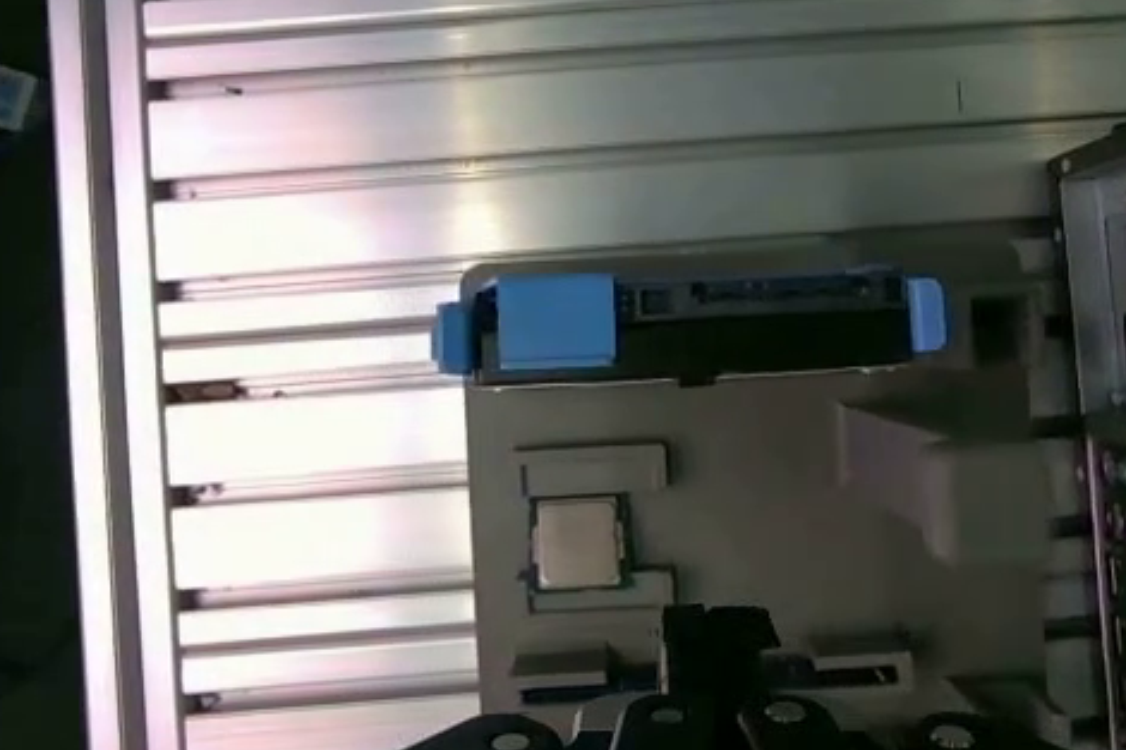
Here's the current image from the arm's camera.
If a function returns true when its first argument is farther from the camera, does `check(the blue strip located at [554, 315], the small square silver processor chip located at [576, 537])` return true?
no
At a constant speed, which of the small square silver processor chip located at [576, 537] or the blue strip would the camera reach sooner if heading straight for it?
the blue strip
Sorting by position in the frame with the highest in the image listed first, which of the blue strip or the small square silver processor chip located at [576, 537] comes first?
the blue strip
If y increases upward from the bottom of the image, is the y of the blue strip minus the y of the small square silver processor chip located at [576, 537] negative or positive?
positive
